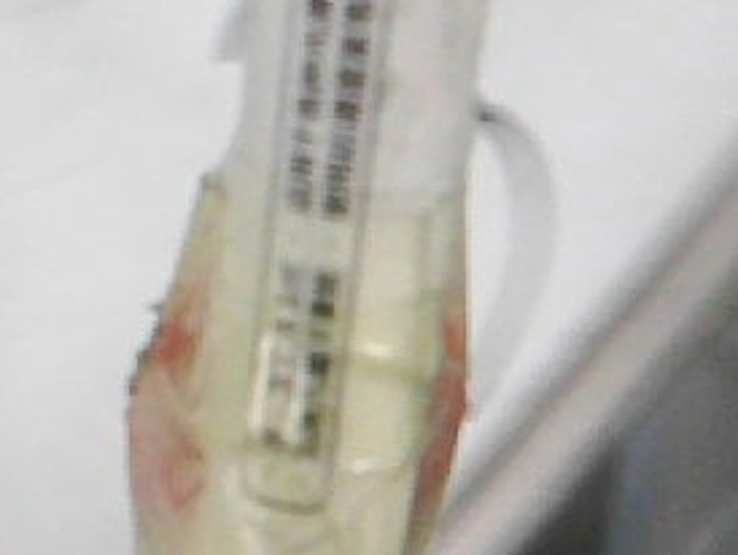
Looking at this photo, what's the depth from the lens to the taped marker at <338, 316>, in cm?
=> 7.9 cm
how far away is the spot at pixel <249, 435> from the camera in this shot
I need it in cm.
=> 8.2 cm
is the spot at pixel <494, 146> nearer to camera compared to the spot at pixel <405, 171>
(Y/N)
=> N
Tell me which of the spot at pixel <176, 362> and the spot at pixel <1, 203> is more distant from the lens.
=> the spot at pixel <1, 203>
